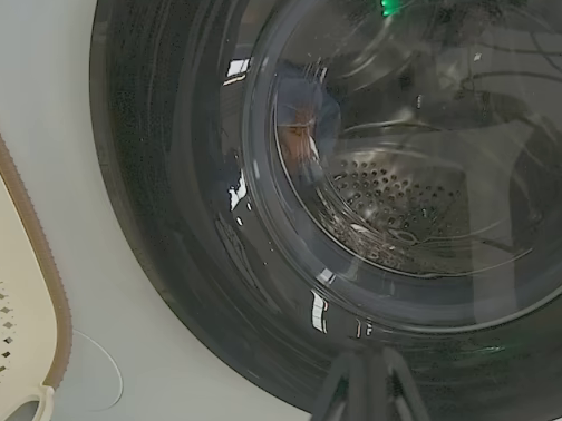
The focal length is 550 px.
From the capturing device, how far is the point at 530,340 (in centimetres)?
40.0

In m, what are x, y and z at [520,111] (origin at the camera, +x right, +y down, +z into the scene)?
(0.172, -0.073, 0.385)

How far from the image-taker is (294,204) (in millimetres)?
452

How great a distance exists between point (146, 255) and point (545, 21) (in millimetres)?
332

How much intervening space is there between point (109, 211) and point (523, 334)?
1.136ft

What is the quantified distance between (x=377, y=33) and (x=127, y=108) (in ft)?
0.583

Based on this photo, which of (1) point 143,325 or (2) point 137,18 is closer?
(2) point 137,18

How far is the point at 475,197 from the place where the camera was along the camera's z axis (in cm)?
41.6

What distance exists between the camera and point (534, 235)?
40.3 cm

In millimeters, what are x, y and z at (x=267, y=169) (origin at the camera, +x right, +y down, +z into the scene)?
(-11, -31, 445)

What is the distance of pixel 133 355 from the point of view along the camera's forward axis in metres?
0.532

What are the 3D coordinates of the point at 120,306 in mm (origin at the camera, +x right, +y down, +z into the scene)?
(-141, 87, 512)

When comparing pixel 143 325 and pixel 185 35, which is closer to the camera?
pixel 185 35

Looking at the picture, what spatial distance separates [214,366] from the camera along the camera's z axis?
20.19 inches

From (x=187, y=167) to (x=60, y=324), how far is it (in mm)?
184

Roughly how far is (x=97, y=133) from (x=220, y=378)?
0.797ft

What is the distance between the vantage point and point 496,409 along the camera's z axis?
401 mm

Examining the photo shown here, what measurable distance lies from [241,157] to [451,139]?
0.159m

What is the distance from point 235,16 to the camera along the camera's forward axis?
377mm

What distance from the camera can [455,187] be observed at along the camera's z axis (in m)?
0.420
